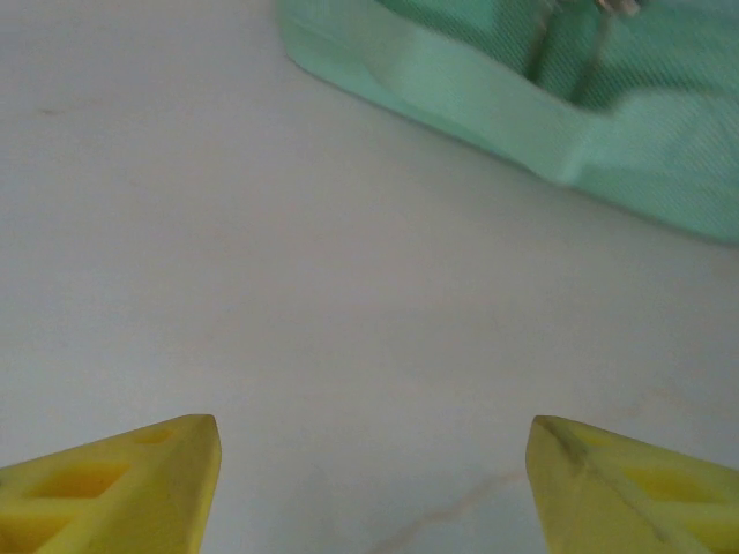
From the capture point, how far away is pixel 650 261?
16.7cm

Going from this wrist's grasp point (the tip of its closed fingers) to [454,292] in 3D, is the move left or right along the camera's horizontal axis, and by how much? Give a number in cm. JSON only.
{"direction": "right", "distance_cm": 3.1}

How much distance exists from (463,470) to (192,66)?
0.761 feet

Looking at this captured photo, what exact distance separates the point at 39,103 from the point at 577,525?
0.29m

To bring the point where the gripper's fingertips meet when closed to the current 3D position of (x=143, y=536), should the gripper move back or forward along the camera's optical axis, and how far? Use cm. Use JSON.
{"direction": "back", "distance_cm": 2.8}

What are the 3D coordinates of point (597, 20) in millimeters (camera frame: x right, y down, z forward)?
(63, -70, 123)

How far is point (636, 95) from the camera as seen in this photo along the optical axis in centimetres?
13.1

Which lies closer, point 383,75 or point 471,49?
point 471,49

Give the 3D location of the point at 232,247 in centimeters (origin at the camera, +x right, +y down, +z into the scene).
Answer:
(-5.5, -1.2, 18.5)

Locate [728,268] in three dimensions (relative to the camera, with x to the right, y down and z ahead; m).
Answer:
(0.131, -0.003, 0.164)

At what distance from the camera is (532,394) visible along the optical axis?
150mm

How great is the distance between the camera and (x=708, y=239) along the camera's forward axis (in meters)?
0.17

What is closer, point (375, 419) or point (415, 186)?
point (375, 419)

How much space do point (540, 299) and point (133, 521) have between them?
14.2 centimetres

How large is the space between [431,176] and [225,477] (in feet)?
0.45

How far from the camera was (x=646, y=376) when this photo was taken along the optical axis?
149 mm

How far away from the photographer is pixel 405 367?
0.16 m

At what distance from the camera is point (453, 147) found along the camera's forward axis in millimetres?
199

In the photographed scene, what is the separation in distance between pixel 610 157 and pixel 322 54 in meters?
0.13

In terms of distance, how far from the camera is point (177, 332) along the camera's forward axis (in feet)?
0.56

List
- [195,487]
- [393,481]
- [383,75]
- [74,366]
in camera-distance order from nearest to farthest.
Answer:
[195,487]
[393,481]
[74,366]
[383,75]

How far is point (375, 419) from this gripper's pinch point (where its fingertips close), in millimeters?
58

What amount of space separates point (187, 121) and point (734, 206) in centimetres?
22.8

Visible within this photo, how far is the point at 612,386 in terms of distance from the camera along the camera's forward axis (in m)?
0.15

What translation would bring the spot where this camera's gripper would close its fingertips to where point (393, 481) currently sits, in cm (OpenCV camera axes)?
(0.7, 3.0, 4.8)

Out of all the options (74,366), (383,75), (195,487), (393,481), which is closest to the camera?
(195,487)

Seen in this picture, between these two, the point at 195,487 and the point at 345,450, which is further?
the point at 345,450
